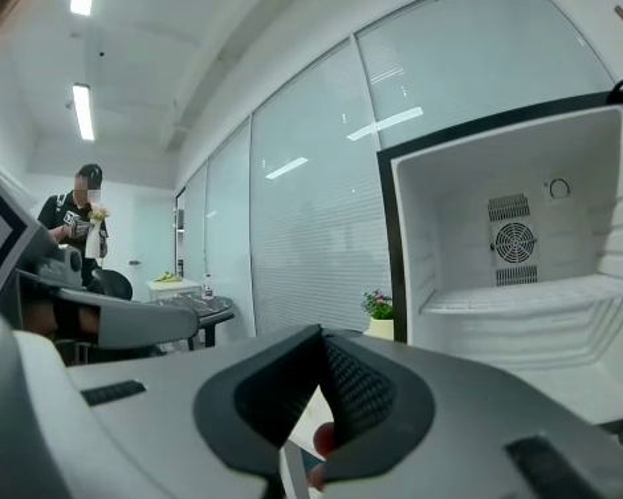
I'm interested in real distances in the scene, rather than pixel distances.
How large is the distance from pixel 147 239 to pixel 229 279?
111.60 inches

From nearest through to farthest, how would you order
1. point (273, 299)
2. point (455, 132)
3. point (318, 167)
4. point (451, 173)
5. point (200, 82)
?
1. point (455, 132)
2. point (451, 173)
3. point (318, 167)
4. point (273, 299)
5. point (200, 82)

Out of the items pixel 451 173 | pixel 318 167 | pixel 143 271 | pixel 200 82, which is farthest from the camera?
pixel 143 271

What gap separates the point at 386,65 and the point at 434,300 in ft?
3.512

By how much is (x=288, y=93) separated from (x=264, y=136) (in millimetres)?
371

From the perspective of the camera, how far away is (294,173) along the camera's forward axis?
3.799ft

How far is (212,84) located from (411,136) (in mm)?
2995

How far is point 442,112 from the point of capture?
583mm

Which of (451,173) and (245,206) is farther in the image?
(245,206)

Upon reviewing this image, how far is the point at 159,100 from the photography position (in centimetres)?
214.7

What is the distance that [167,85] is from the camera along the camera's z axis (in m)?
1.926

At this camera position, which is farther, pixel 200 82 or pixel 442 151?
pixel 200 82

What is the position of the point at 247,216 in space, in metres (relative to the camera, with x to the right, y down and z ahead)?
(-0.520, -0.256, 1.559)

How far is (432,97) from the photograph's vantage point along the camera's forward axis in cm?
59.5

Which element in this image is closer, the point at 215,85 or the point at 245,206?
the point at 245,206

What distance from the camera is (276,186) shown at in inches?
50.77

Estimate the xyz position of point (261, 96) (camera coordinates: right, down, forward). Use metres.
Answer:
(-0.446, -1.309, 1.414)

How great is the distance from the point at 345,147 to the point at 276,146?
1.992ft

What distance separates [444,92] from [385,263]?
75.7cm

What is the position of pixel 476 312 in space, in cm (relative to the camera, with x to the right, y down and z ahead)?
(23.1, 9.5, 23.0)

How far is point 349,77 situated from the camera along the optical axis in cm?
84.9

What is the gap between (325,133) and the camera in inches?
38.86

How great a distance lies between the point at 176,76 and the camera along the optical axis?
71.44 inches
